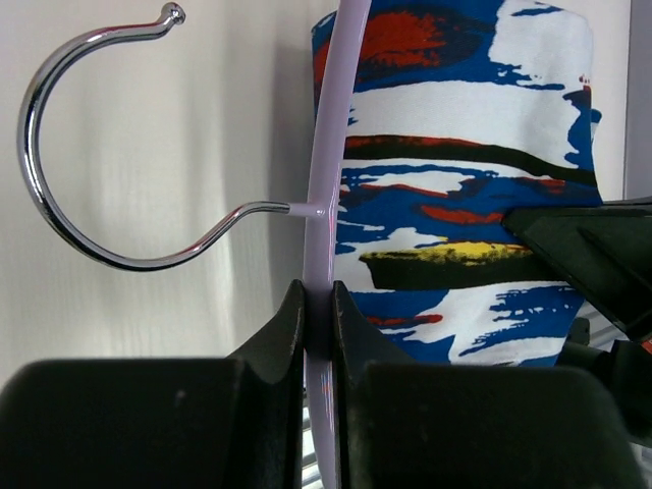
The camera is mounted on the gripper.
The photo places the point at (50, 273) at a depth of 20.5 centimeters.
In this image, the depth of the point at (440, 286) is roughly 20.6 centimeters.
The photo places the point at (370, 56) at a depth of 19.3 centimeters.
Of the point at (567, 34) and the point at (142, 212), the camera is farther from the point at (142, 212).
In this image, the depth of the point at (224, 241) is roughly 25.2 centimeters.
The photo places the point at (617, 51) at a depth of 52.7 centimeters.
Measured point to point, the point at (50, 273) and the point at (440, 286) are 20.2 centimeters apart.
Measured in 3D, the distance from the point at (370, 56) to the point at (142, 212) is 14.9 centimeters.
